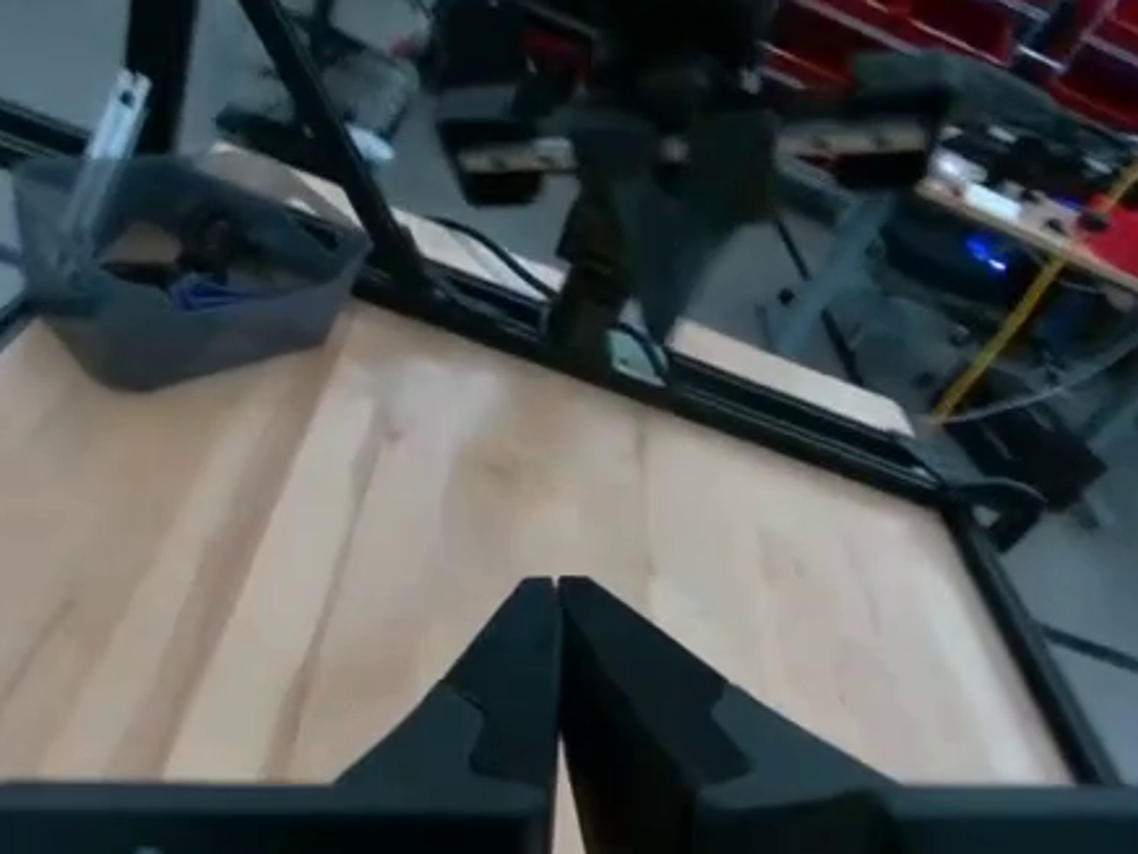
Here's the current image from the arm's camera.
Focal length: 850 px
1. the grey bin at column 144, row 344, width
(Unit: meters) Digits only.
0.200
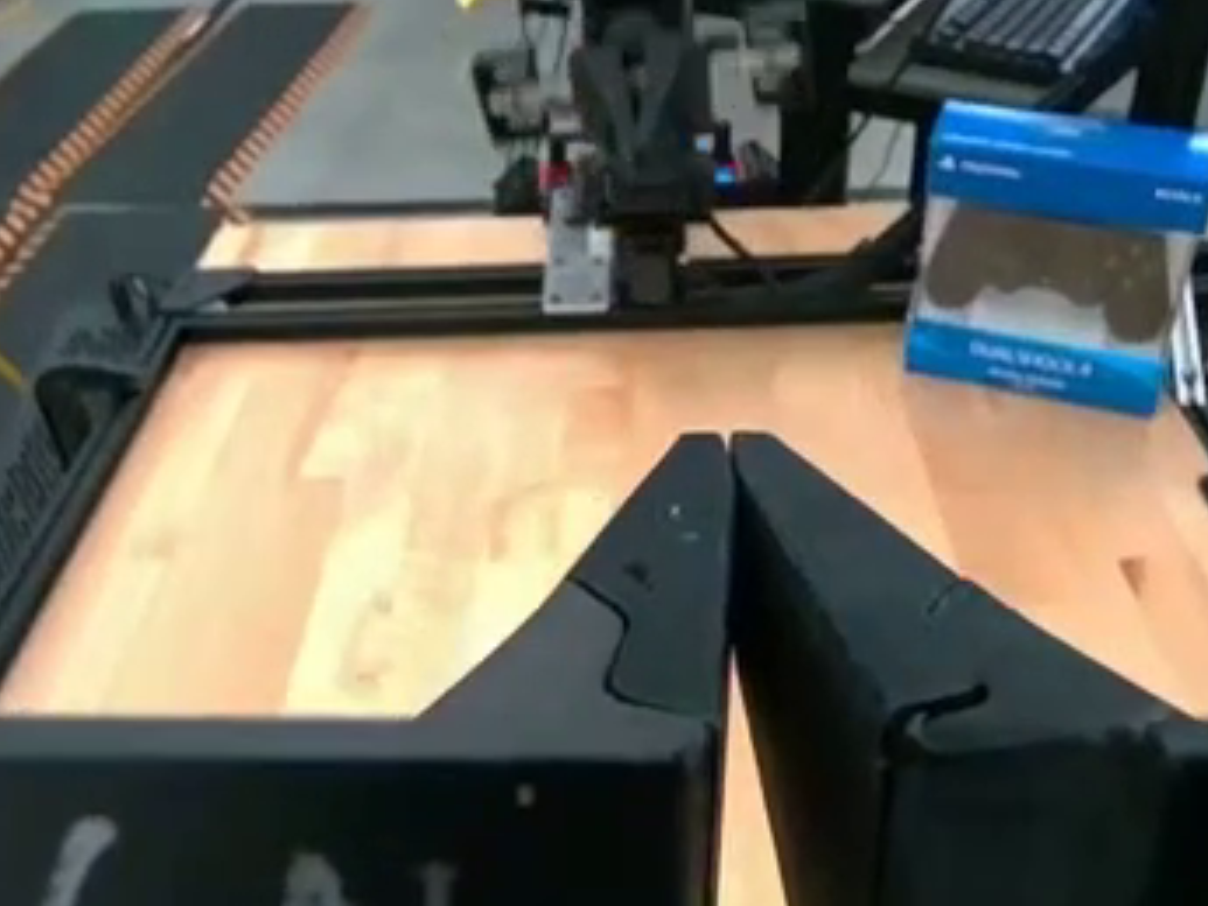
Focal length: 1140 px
2. the blue box at column 1069, row 197, width
(Unit: meters) Digits only.
0.165
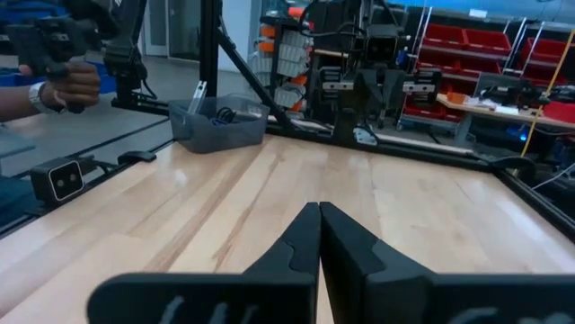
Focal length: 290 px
3. the grey plastic bin at column 204, row 138, width
(Unit: meters) Digits only.
0.200
